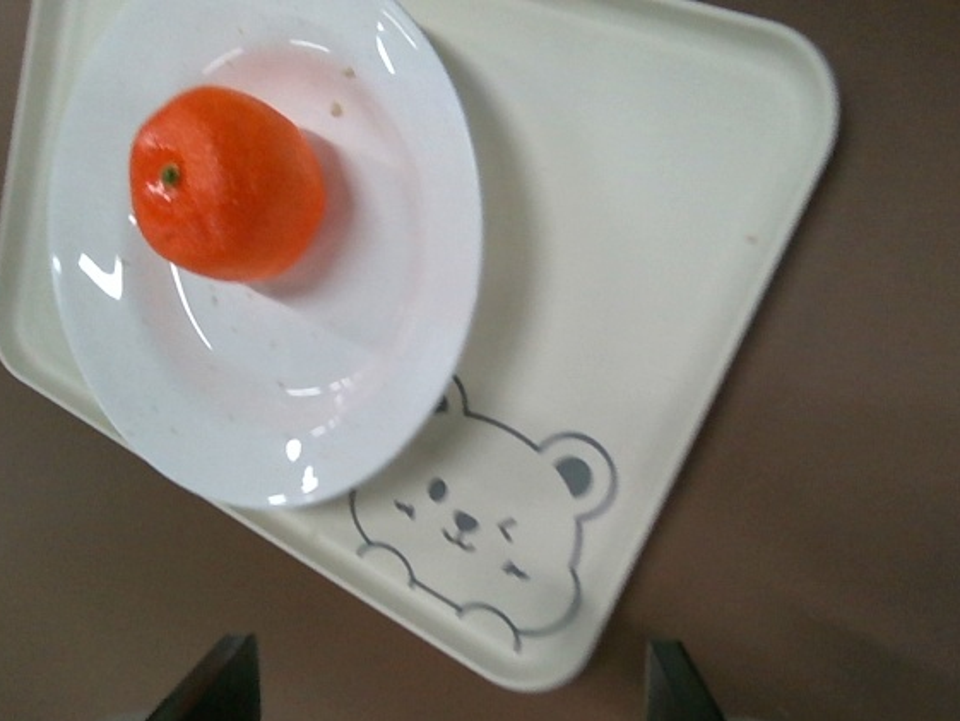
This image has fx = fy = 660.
| the white plate at column 267, row 394 from gripper fingertips (millimetres) | 185 |
| the orange lateral position vs fingertips (millimetres; use signs: + is right) | -87 |
| the orange z distance from camera (millimetres) | 236 |
